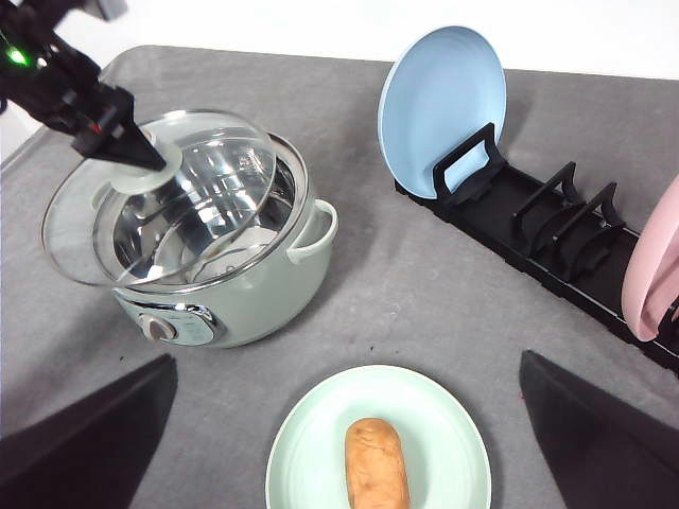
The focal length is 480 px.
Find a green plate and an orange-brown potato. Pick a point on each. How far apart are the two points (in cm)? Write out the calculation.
Green plate: at (444, 451), depth ≈ 44.3 cm
Orange-brown potato: at (373, 456), depth ≈ 40.7 cm
Difference across the image ≈ 6.7 cm
Depth difference = 44.3 − 40.7 = 3.6 cm
Total distance = √(difference across the image² + depth difference²) = √(6.7² + 3.6²) = 7.6 cm
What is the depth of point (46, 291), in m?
0.657
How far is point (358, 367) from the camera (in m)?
0.491
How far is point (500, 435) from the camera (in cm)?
45.1
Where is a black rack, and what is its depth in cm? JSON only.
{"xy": [569, 241], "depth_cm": 53.6}
